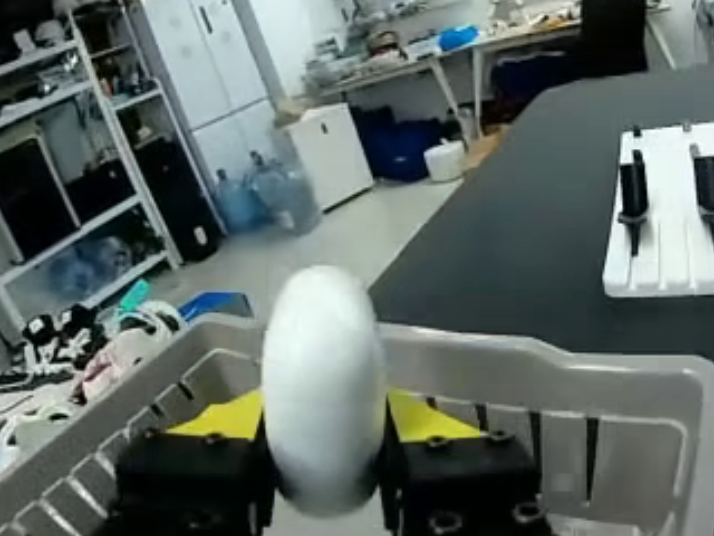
Operator: At what distance from the camera does the point at x=195, y=115 appear? Give it in meters. No need to be exact. Reply in plain English.
Robot: The point at x=195, y=115 sits about 3.1 m away.
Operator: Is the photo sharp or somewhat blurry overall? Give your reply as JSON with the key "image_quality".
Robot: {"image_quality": "somewhat blurry"}
Operator: Which of the basket at x=592, y=376 and the point at x=30, y=170 is at the front, depth-wise? Reply in plain English.
Robot: It looks like the basket at x=592, y=376 is nearer.
Operator: What distance is the point at x=277, y=45 from the camera at? Give it in meters. No need to be exact. Reply in plain English.
Robot: 3.5 m.
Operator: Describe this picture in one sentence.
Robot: A gripper with black and yellow parts holds a smooth white oval object over a grey plastic basket, beside a dark tabletop in a cluttered workroom.
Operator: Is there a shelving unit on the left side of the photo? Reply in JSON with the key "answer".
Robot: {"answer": "yes"}
Operator: What is the depth value of the point at x=340, y=130? Give it in meters. No need to be exact. Reply in plain English.
Robot: Depth: 2.9 m.
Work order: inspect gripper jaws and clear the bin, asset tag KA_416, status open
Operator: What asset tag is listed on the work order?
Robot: The asset tag on the work order is KA_416.
